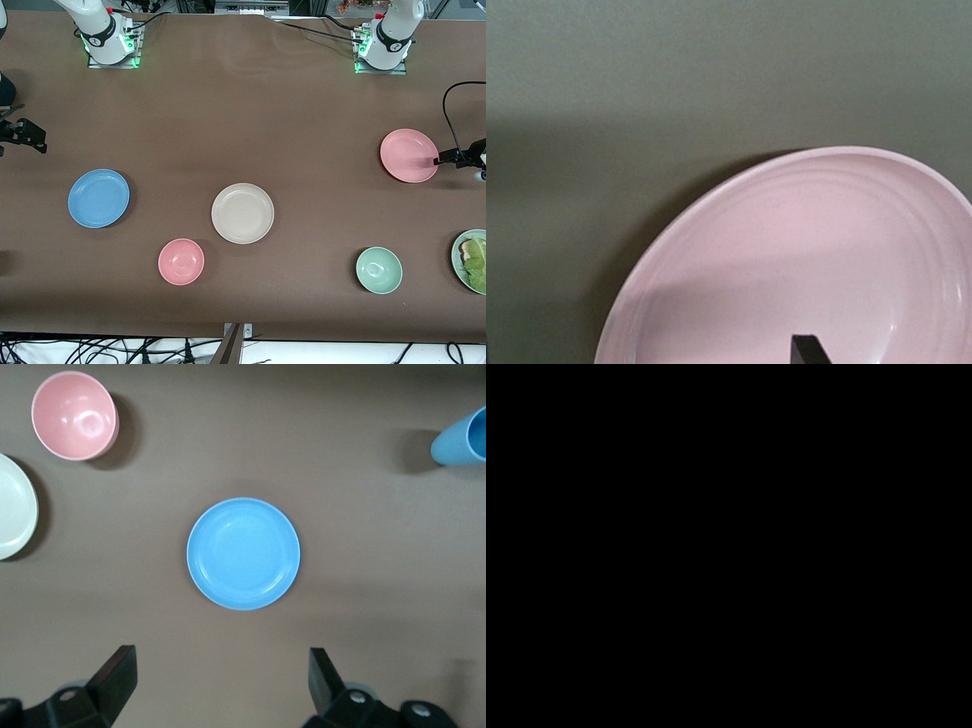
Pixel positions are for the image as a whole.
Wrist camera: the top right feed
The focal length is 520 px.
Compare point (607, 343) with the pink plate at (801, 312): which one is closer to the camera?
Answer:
Point (607, 343).
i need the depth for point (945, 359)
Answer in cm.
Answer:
27.4 cm.
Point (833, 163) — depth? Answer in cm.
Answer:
22.0 cm.
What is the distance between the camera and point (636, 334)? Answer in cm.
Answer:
21.4 cm.
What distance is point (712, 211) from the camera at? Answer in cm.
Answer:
21.1 cm.
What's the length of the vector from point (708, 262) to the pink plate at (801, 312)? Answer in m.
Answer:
0.056 m.
